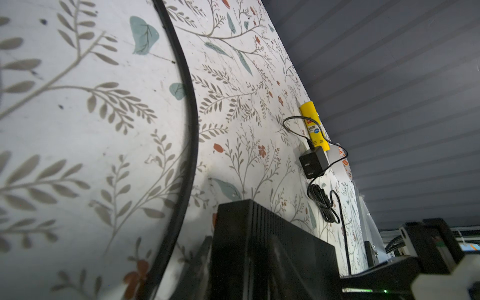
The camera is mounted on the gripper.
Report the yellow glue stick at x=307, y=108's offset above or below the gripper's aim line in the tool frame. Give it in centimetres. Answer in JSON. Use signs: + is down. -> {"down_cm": -0.7}
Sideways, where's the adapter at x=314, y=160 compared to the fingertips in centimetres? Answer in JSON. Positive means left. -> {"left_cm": -11.1}
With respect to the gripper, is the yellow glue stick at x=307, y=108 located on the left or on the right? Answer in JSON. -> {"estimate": "right"}
